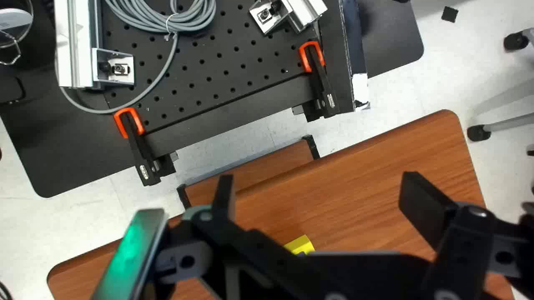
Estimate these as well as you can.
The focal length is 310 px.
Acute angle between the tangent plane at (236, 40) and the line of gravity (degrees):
85 deg
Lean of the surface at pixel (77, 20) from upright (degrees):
86 deg
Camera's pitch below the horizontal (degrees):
84 deg
